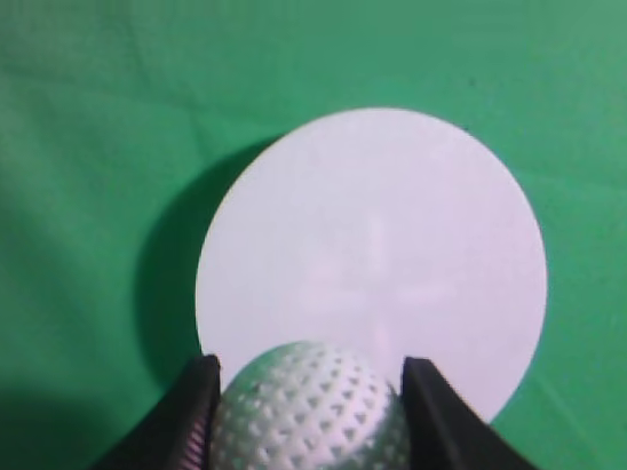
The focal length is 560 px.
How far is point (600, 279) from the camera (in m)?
0.199
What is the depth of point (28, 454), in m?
0.193
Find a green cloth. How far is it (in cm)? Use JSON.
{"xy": [41, 172], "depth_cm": 19.0}
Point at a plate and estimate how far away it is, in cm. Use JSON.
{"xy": [396, 240], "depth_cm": 18.9}
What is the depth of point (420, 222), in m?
0.189
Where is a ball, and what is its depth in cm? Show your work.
Pixel: (310, 443)
Edge pixels: (213, 445), (407, 445)
Span in pixels = 407 - 213 = 194 px
Physical span ≈ 3.4 cm
Depth = focal length * physical span / span in pixels = 560 * 3.4 / 194 = 9.8 cm
